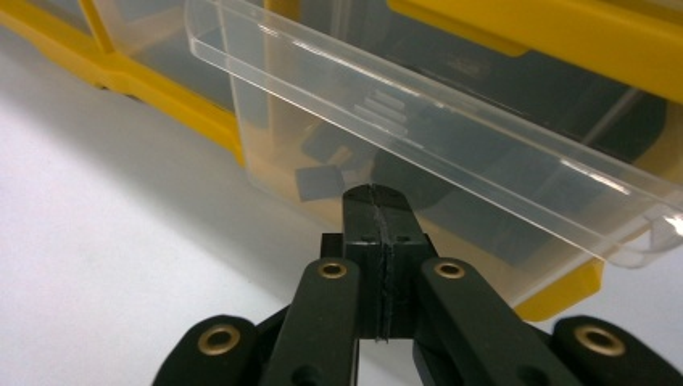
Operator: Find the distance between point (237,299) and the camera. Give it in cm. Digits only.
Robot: 14.5
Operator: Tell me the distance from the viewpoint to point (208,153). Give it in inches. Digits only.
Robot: 7.6
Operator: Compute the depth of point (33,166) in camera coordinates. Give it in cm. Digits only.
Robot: 17.5
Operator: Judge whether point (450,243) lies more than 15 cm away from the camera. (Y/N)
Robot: N.
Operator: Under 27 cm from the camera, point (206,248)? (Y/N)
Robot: Y.
